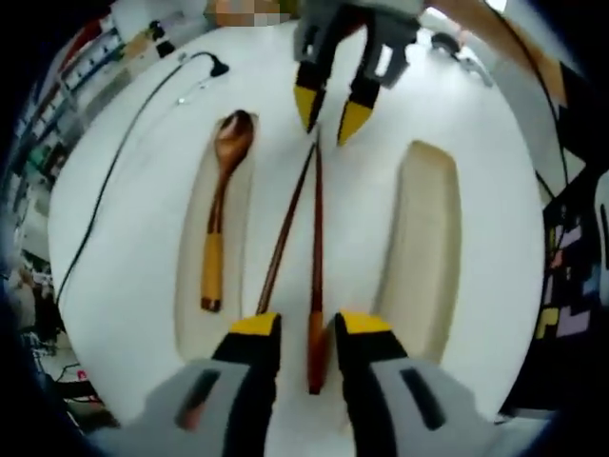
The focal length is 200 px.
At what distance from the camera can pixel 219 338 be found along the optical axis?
0.114m

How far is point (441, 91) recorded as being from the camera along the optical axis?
22.7 cm

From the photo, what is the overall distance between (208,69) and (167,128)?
17.9 centimetres

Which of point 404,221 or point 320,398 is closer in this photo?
point 320,398

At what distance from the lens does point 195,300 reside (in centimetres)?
12.3

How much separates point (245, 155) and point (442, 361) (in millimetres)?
241

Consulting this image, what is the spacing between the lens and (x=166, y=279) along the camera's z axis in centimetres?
12.8

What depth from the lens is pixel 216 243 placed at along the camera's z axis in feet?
0.428

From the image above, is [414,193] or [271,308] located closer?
[271,308]

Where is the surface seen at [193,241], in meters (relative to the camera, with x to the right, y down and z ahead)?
(-0.092, 0.012, 0.139)

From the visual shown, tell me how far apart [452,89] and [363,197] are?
13.49 inches

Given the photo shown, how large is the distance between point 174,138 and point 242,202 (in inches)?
5.79

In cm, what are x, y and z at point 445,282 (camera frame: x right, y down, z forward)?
(10.4, 4.2, 12.3)

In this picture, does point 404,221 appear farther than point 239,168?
No

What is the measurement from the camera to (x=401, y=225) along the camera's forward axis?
0.141 m

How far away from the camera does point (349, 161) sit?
0.536 ft

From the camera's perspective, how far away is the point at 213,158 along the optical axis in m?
0.168
